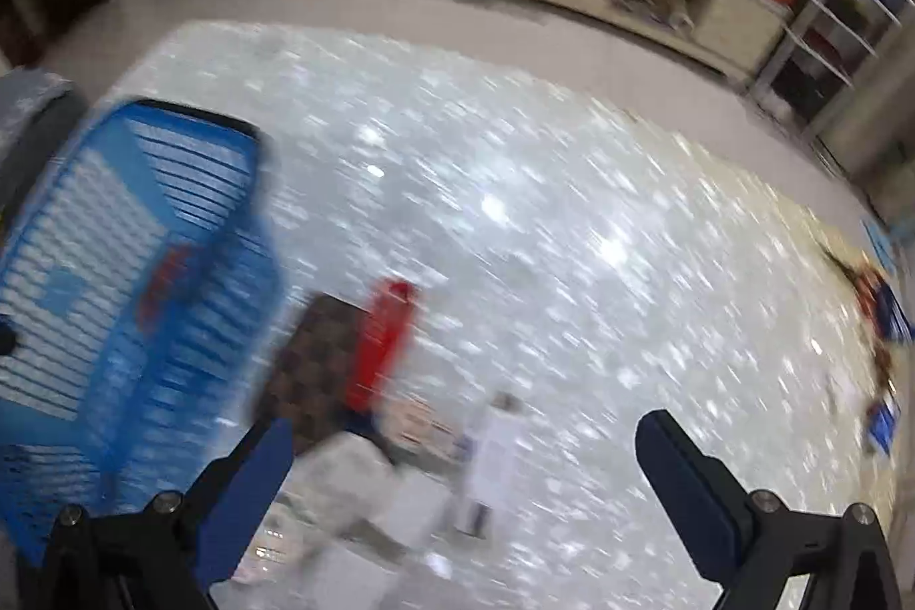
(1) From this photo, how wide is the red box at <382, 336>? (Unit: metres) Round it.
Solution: It's about 0.03 m across.
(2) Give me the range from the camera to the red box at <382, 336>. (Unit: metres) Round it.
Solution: Approximately 0.26 m.
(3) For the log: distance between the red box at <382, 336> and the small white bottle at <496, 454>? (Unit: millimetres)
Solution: approx 105 mm
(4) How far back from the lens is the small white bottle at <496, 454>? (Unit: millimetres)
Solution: The camera is 244 mm from the small white bottle at <496, 454>.
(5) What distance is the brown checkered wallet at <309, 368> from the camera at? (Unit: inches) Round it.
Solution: The depth is 10 in.
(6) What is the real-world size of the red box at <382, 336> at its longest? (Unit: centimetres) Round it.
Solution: Roughly 9 cm at its longest.
